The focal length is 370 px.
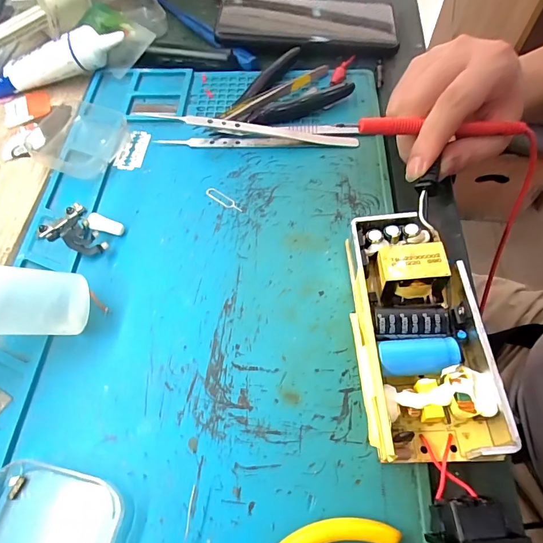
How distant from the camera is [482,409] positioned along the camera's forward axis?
0.16 m

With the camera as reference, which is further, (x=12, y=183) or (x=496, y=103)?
(x=12, y=183)

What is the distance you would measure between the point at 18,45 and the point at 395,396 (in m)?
0.45

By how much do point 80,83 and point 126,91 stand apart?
0.166 feet

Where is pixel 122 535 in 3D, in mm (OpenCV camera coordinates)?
(-69, 122, 156)

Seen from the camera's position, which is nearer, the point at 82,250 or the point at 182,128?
the point at 82,250

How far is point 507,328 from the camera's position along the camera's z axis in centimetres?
44.8

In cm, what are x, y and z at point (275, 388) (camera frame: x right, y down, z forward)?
(0.2, 6.4, 19.4)

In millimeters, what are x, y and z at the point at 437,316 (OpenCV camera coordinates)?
(84, 24, 189)

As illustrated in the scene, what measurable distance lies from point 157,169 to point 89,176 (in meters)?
0.05

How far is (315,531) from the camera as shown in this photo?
0.15 metres

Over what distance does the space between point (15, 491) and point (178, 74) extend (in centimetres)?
33.5

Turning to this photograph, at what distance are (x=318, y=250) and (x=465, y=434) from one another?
0.429ft

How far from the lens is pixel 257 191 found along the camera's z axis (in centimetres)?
27.1

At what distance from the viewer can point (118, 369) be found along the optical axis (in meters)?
0.20

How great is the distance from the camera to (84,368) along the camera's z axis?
0.20 meters

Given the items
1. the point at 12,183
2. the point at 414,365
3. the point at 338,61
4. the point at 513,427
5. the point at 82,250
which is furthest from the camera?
the point at 338,61

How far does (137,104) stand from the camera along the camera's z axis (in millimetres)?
325

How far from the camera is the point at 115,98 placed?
13.01 inches

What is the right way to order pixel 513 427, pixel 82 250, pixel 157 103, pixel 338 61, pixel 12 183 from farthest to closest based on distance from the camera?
pixel 338 61 → pixel 157 103 → pixel 12 183 → pixel 82 250 → pixel 513 427

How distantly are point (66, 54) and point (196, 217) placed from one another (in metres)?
0.20

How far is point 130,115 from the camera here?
31.3 centimetres

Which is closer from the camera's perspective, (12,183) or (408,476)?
(408,476)
